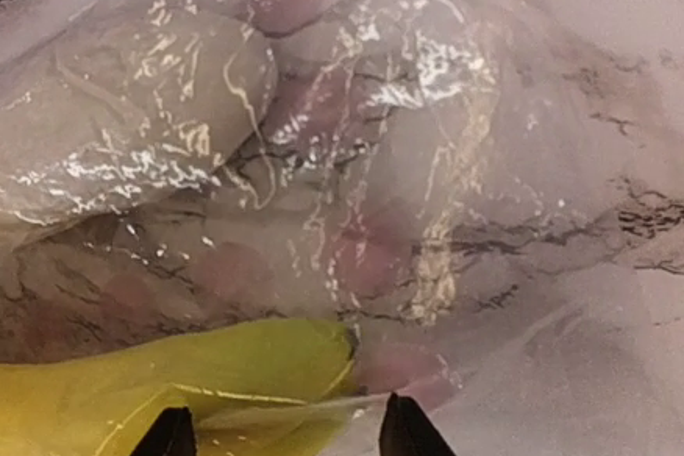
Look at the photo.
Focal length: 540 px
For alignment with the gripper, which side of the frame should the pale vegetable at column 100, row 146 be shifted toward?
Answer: right
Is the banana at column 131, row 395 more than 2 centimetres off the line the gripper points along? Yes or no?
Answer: yes
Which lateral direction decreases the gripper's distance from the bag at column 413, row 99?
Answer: right
